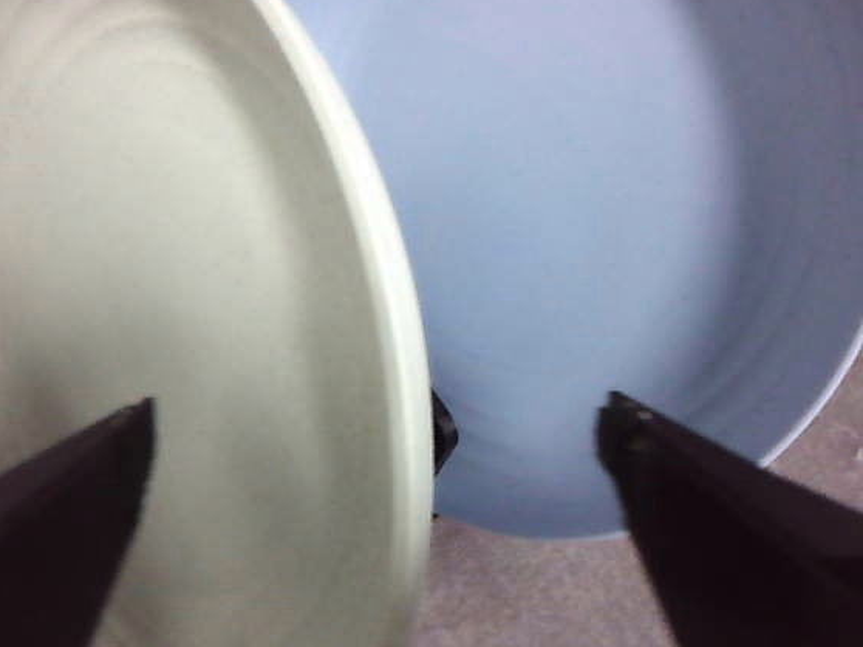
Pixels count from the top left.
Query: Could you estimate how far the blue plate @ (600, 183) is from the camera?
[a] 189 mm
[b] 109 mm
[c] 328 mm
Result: [a]
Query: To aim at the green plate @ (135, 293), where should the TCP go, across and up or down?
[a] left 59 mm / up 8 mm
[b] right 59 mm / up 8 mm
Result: [a]
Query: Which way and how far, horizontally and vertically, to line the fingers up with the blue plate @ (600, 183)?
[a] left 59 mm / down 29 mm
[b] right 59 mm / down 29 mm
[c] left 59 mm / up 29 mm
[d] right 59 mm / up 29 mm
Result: [d]
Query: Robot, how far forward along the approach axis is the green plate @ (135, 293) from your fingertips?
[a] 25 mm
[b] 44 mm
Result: [b]
